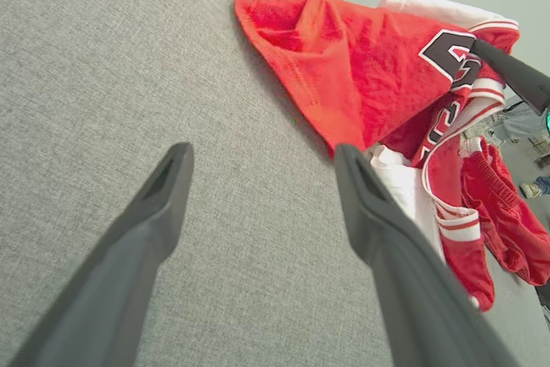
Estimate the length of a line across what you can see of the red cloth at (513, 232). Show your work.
True size ≈ 17.6 cm
Endpoints: (467, 156), (544, 283)
Size in pixels = √((544 − 467)² + (283 − 156)²) = 149 px
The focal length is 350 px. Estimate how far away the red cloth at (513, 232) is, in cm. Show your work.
Distance from the camera = focal length × true size ÷ size in pixels = 350 × 17.6 ÷ 149 = 41.3 cm
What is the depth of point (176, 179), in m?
0.09
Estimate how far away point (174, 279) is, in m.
0.17
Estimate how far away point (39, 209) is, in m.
0.14
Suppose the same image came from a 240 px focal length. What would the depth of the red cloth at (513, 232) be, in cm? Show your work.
Distance from the camera = focal length × true size ÷ size in pixels = 240 × 17.6 ÷ 149 = 28.3 cm
